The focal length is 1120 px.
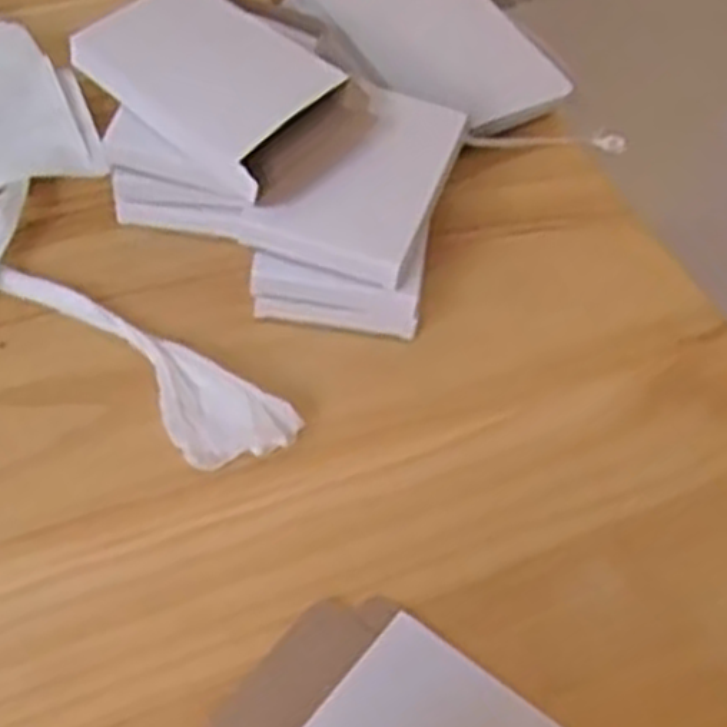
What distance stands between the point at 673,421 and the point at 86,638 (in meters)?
0.317

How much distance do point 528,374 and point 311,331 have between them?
0.117 meters

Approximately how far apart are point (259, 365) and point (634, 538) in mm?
206

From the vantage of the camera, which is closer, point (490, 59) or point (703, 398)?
point (703, 398)

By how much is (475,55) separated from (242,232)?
0.799ft

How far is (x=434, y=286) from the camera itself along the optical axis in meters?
0.629

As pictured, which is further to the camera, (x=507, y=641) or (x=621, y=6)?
(x=621, y=6)

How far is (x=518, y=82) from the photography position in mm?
721

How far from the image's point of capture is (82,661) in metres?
0.473

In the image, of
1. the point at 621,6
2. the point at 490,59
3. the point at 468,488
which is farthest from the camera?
the point at 621,6

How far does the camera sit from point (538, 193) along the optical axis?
676 millimetres

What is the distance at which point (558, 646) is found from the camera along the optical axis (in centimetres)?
50.4

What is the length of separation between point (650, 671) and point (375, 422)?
0.176 metres

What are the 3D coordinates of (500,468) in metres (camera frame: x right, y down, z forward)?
(0.067, 0.052, 0.562)

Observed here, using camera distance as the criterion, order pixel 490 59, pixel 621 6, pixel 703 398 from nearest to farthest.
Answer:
pixel 703 398
pixel 490 59
pixel 621 6

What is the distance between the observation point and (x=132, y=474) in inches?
20.93

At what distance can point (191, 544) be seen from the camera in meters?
0.511

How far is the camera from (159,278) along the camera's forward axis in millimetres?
617

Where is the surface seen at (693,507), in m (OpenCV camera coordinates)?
(0.162, 0.072, 0.570)

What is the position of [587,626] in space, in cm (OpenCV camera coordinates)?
(10.1, 11.9, 51.3)

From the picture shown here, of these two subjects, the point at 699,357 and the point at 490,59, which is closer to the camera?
the point at 699,357

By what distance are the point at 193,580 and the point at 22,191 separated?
0.835 ft

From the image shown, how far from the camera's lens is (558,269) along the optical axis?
65.3 cm
